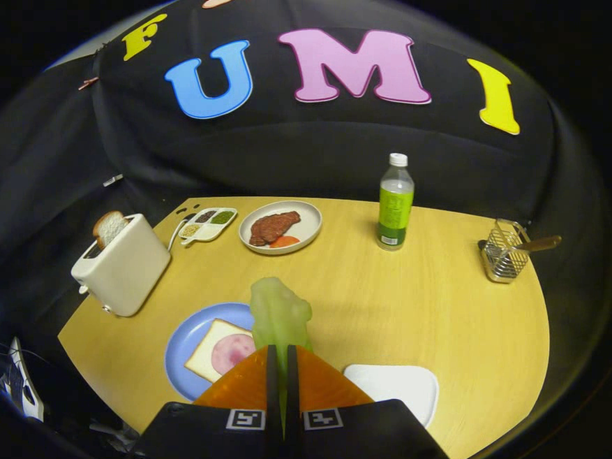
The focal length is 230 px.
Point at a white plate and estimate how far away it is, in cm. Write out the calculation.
Pixel: (305, 230)
Edges: (238, 233), (321, 222)
Apparent size = √((321 - 238)² + (233 - 222)²) = 84 px
True size ≈ 20.2 cm
Depth = focal length · true size / apparent size = 230 · 20.2 / 84 = 55.3 cm
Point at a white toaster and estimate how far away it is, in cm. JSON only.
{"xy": [116, 272], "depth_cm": 36.4}
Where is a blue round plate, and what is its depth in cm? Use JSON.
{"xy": [234, 311], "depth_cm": 37.6}
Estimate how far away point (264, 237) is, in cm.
50.6
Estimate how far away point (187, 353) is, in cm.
32.3
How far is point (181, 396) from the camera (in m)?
0.275
